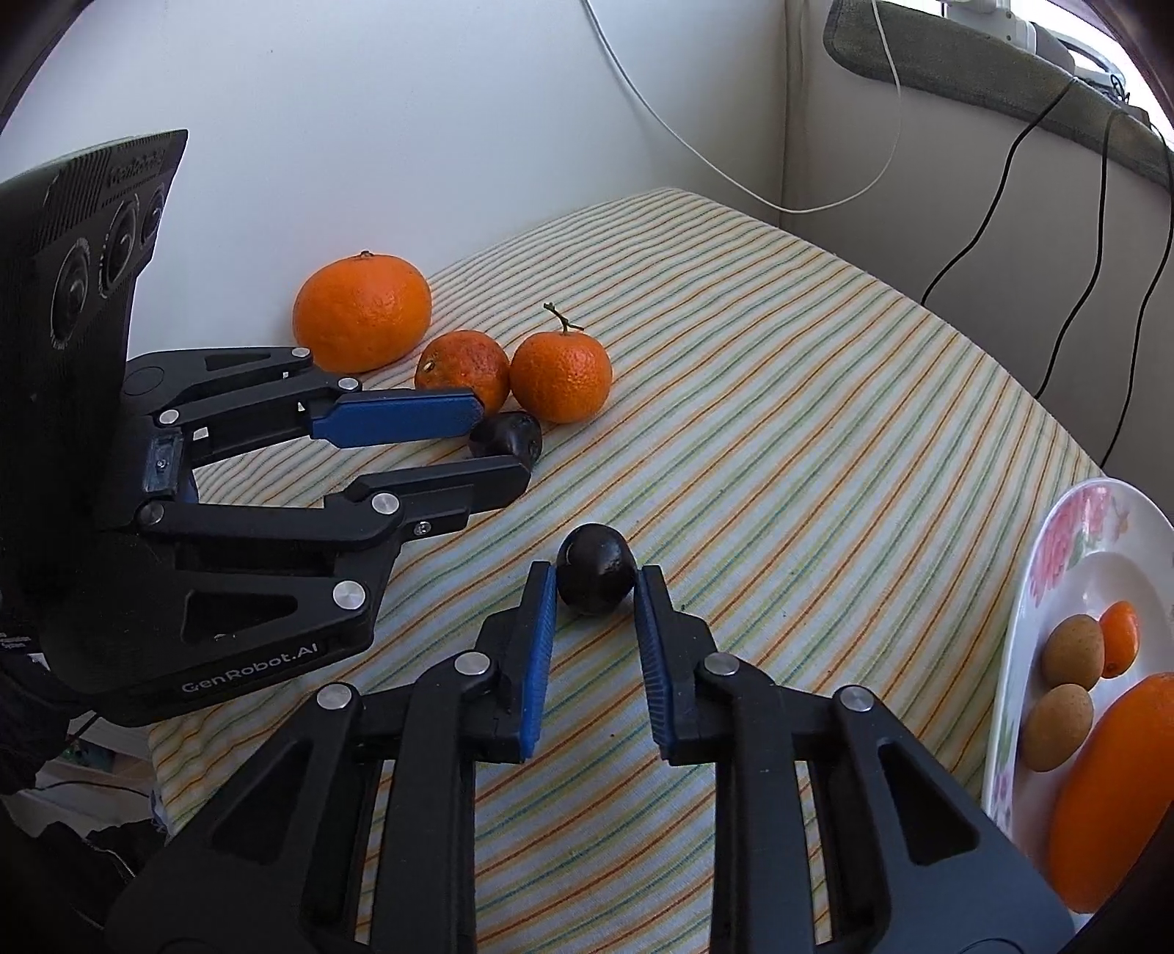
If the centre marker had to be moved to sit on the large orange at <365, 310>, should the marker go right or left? Left.
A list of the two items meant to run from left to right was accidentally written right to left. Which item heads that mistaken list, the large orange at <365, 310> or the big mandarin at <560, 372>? The big mandarin.
